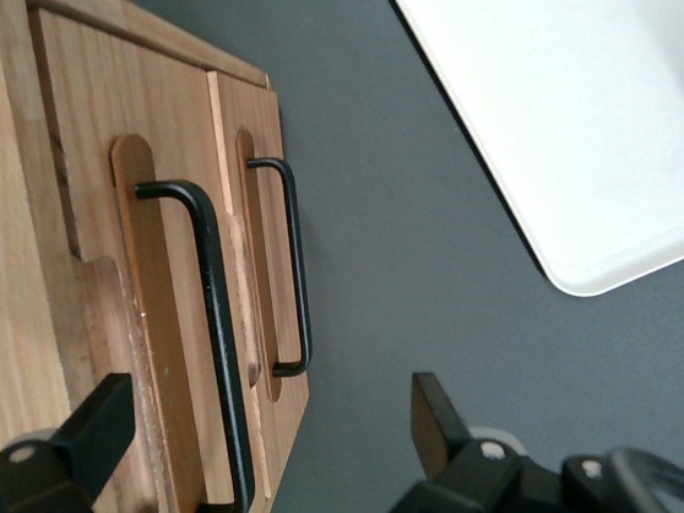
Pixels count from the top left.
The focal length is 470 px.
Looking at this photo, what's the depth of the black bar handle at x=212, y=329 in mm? about 205 mm
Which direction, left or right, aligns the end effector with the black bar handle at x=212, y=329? left
